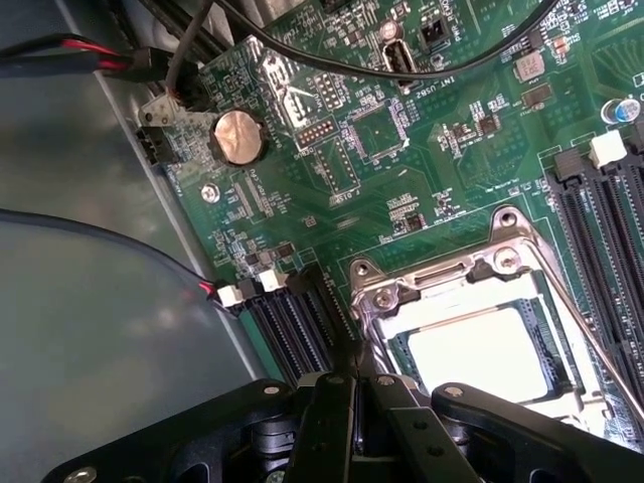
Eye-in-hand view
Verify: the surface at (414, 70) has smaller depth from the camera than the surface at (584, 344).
yes
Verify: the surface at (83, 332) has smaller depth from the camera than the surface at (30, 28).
yes
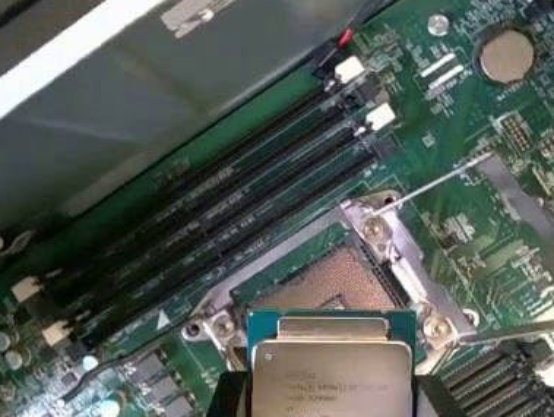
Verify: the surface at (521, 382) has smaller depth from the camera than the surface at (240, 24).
no
